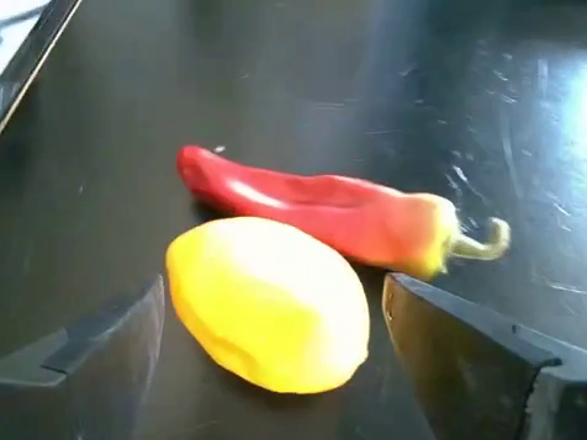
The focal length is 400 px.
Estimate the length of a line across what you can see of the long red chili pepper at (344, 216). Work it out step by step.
Physical size ≈ 15.2 cm
Edge pixels: (182, 178), (502, 254)
Apparent size = √((502 − 182)² + (254 − 178)²) = 329 px
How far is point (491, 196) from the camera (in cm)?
19.8
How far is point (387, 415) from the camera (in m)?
0.15
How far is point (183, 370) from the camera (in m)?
0.17
